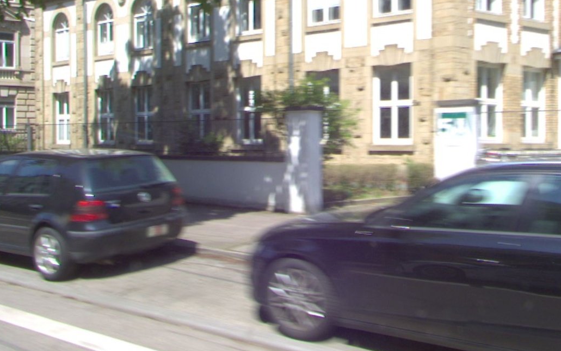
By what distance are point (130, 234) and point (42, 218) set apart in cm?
106

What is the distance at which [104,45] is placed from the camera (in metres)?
23.7

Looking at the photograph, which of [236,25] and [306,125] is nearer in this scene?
[306,125]

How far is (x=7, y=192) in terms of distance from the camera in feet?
23.0

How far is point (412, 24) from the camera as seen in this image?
14887 mm

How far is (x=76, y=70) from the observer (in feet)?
80.4

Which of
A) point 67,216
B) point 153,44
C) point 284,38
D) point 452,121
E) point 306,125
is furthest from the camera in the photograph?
point 153,44

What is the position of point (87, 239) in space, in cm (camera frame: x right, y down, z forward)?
(-210, 66, 615)

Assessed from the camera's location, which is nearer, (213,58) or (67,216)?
(67,216)

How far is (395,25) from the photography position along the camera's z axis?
1525 cm

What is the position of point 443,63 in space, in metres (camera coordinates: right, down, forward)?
(4.51, -2.97, 14.26)

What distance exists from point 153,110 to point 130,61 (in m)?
2.15

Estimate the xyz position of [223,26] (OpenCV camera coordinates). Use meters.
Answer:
(-2.02, -5.14, 19.19)

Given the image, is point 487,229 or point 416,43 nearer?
point 487,229

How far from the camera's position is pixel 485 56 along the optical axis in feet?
48.3

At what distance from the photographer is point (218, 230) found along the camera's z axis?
8.86 m

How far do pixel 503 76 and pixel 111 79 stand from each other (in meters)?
15.9

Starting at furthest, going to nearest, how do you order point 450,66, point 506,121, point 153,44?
point 153,44, point 506,121, point 450,66

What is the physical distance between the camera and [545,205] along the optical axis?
3.40 m

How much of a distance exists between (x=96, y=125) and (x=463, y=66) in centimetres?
1619

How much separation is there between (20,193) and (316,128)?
5.04 metres

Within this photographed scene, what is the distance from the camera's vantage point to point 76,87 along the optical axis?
24510 millimetres

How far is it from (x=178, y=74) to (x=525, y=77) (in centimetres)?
1268
